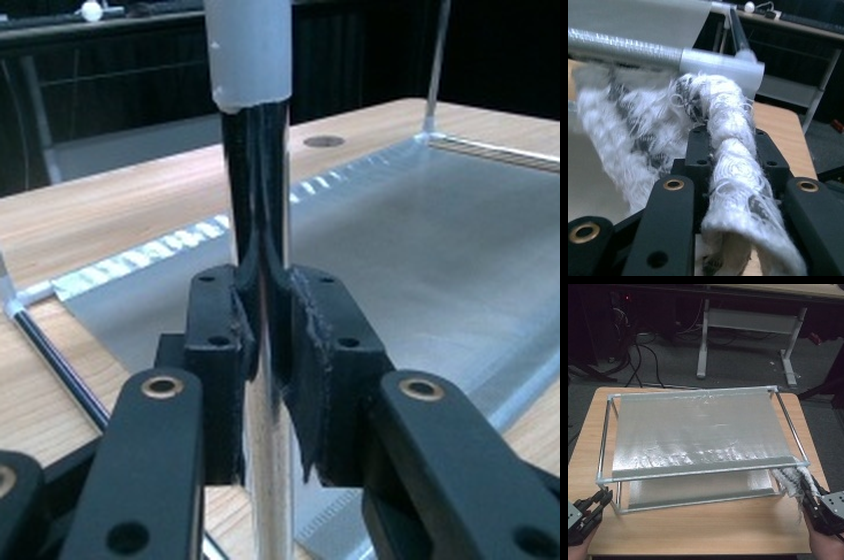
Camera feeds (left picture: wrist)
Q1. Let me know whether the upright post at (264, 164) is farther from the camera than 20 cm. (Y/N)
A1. N

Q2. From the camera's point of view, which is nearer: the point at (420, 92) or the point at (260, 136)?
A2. the point at (260, 136)

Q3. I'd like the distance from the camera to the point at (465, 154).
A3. roughly 57.1 cm

